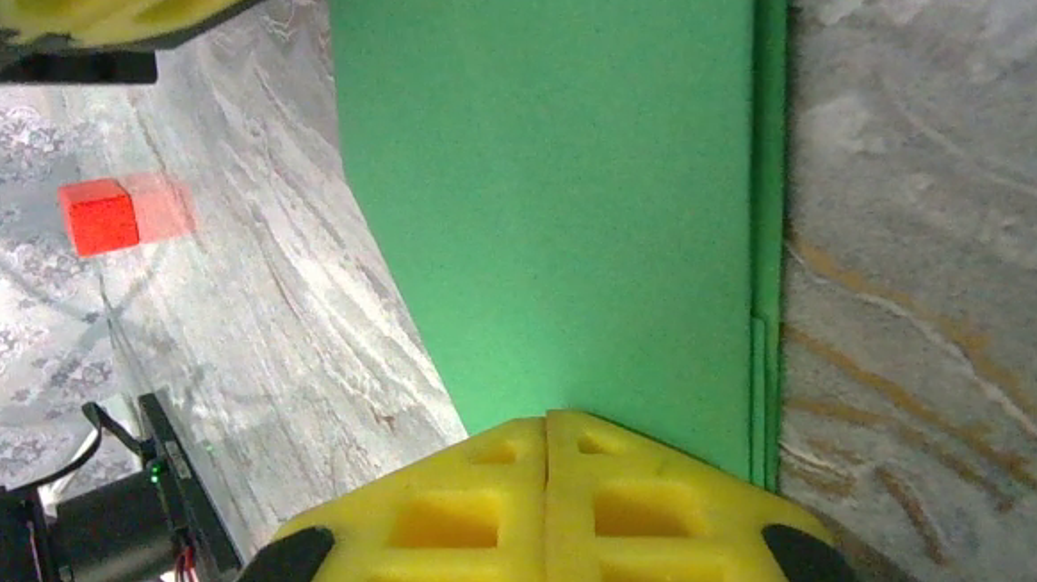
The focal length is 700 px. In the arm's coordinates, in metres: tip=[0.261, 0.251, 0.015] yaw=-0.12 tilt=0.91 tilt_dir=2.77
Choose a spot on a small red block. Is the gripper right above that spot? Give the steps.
Small red block: pixel (102, 216)
Going straight down, the gripper lands at: (577, 436)
Gap right in the picture ~ -0.368 m
Gap up in the picture ~ -0.043 m (measured parallel to the ground, though from here the point appears above the landing spot)
Picture right, in the arm's axes = (cos(yaw), sin(yaw)) = (cos(-0.12), sin(-0.12)) = (0.993, -0.120)
Picture up, in the arm's axes = (-sin(yaw), cos(yaw)) = (0.120, 0.993)
Move = gap right * picture right + gap up * picture up = -0.368 * (0.993, -0.120) + (-0.043) * (0.120, 0.993) = (-0.371, 0.001) m
Target = tip + move = (0.261, 0.251) + (-0.371, 0.001) = (-0.110, 0.252) m
Length of the move = sqrt((-0.371)**2 + 0.001**2) = 0.371 m
Lined up (within 0.02 m)? 0.371 >= 0.02, so no
